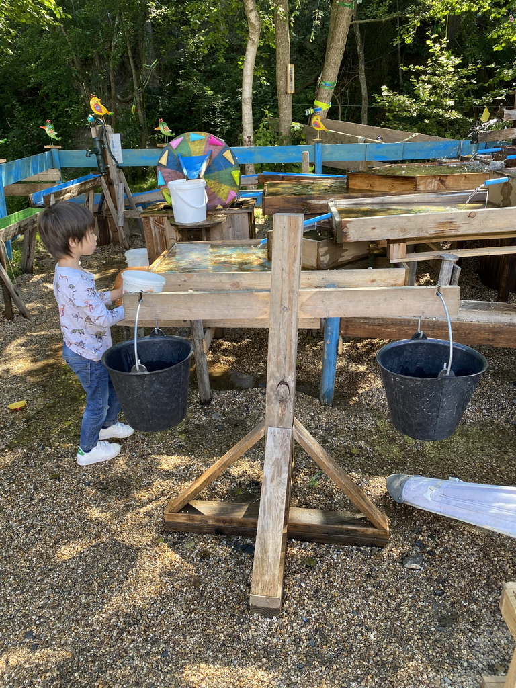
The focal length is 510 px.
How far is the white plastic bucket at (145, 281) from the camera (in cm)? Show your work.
Opposite edges: (122, 282), (165, 281)
True span ≈ 17.4 cm
Apparent span = √((165 − 122)² + (282 − 281)²) = 43 px
Distance from the camera = focal length × true span / apparent span = 510 × 17.4 / 43 = 206.4 cm
